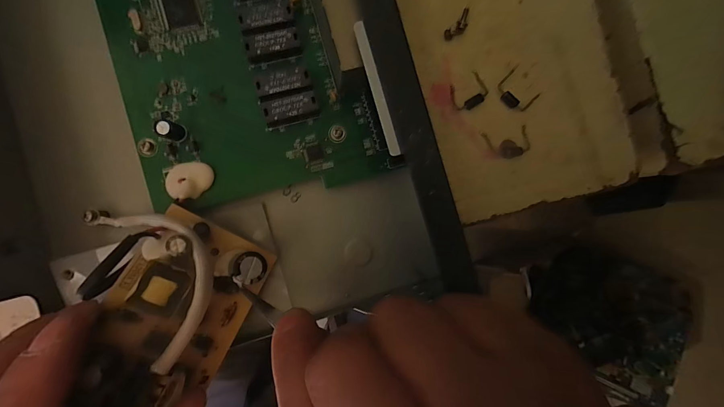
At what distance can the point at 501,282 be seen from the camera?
0.761 m

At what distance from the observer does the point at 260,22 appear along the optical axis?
0.147 meters

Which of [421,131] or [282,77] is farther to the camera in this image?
[282,77]

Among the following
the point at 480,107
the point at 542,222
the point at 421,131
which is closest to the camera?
the point at 421,131

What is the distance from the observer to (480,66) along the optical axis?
0.566ft

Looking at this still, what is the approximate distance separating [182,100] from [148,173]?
1.46 inches

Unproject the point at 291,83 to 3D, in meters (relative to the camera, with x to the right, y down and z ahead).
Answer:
(-0.032, -0.055, 0.147)

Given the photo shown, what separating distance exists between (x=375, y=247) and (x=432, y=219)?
0.047 m

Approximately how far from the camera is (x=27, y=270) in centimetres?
13.5

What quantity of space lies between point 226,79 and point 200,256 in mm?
83

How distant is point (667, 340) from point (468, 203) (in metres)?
0.770

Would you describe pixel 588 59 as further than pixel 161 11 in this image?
Yes

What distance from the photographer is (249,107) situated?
5.99 inches

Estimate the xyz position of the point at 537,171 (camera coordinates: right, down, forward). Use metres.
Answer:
(0.094, -0.017, 0.172)

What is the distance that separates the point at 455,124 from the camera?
0.171 m

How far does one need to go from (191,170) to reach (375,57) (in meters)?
0.095

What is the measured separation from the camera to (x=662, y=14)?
17.9cm

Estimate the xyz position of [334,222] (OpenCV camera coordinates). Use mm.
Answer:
(-14, 10, 165)

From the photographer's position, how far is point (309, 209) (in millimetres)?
163

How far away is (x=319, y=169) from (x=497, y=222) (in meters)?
0.593

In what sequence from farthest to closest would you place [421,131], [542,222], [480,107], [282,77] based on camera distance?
[542,222] → [480,107] → [282,77] → [421,131]

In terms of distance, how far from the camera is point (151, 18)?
0.149m
